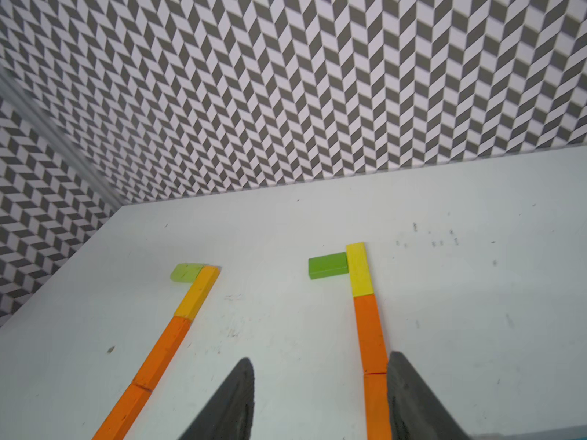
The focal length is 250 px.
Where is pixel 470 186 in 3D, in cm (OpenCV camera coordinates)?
(31.0, -5.5, 42.4)

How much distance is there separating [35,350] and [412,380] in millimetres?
578

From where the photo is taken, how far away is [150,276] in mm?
462

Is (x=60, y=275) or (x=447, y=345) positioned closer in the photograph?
(x=447, y=345)

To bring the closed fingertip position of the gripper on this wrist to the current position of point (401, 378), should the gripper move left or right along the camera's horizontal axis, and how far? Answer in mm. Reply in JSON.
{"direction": "right", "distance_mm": 27}

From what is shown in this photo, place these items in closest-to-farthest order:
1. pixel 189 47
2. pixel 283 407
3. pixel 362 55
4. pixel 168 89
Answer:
pixel 283 407 → pixel 362 55 → pixel 189 47 → pixel 168 89

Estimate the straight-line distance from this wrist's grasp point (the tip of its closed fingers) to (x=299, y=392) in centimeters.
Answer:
21.0

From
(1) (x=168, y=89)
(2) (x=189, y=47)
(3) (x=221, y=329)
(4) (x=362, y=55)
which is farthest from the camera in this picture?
(1) (x=168, y=89)

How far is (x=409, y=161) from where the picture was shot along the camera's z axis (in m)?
0.495

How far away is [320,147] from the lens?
51.5cm

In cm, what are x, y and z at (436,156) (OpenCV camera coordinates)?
(27.9, -11.6, 47.8)

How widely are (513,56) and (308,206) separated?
384mm

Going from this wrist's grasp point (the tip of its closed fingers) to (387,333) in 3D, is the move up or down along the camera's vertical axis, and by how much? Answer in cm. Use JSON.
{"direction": "down", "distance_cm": 7.2}

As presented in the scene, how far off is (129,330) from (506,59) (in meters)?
0.693

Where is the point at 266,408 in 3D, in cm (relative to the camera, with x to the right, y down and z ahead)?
(-2.9, 19.0, 26.2)

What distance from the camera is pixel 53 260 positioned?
646mm

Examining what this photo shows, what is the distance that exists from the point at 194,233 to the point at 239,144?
20.5 centimetres

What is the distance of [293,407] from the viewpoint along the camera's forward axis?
25.5cm

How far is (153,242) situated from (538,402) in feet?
2.067

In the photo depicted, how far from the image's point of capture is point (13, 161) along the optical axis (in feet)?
1.960

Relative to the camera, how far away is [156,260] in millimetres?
489

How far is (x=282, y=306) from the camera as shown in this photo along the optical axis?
345 millimetres

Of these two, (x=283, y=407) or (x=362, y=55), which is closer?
(x=283, y=407)

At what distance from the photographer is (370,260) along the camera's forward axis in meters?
0.363

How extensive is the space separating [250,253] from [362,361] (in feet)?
0.811

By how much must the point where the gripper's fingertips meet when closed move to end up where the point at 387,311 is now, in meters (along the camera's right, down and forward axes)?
(0.111, 0.053, 0.211)

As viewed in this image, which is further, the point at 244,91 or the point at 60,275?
the point at 60,275
